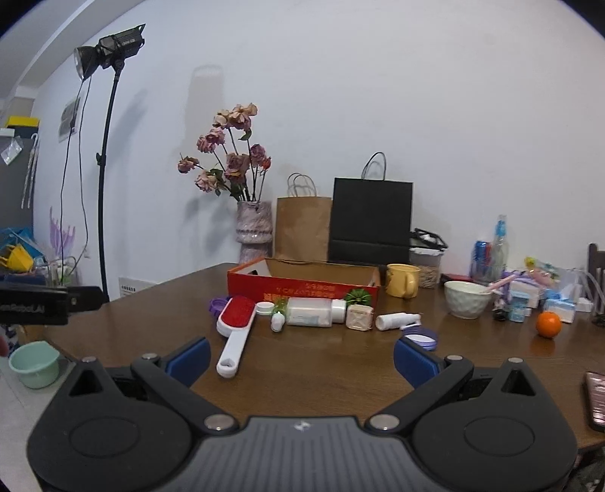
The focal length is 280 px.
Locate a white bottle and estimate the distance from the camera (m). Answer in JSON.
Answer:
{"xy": [313, 310], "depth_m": 0.509}

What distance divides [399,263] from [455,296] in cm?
28.2

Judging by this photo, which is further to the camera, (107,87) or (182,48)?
(107,87)

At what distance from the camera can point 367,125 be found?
86.8 cm

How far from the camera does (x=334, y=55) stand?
83.3cm

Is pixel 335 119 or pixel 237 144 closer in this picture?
pixel 335 119

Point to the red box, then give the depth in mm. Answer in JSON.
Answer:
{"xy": [302, 287], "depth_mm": 572}

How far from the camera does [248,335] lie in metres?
0.465

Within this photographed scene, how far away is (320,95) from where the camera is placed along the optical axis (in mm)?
889

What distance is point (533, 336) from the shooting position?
1.452ft

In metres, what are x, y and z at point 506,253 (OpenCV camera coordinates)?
(0.682, -0.066, 0.767)

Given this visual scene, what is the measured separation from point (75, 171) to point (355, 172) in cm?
184.1

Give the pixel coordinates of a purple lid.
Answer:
(219,304)

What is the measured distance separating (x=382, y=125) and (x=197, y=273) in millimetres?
804

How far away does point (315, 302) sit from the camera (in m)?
0.531

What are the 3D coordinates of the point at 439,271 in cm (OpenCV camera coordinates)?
(42.7, -0.6, 81.7)

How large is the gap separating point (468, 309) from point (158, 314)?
2.191 feet

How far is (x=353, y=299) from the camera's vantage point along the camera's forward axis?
54.9 cm

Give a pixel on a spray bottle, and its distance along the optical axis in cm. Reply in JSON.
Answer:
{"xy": [397, 321], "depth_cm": 50.3}

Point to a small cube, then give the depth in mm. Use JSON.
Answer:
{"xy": [359, 317], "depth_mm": 499}

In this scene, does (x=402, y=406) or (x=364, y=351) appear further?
(x=364, y=351)

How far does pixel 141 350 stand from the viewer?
0.381 metres
